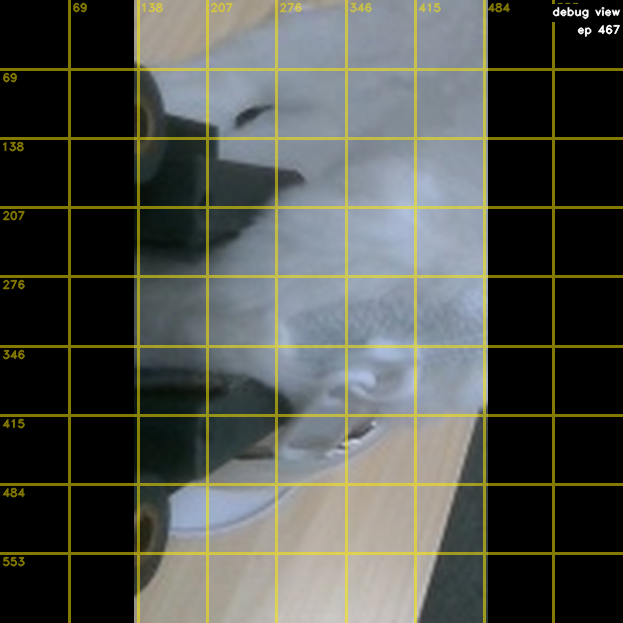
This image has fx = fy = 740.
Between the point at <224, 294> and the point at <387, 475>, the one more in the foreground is the point at <224, 294>.
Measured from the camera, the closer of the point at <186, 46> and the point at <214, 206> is the point at <214, 206>.
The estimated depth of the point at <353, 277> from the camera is 8.4cm.
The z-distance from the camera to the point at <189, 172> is 7.7cm.
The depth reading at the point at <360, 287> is 8.4cm.
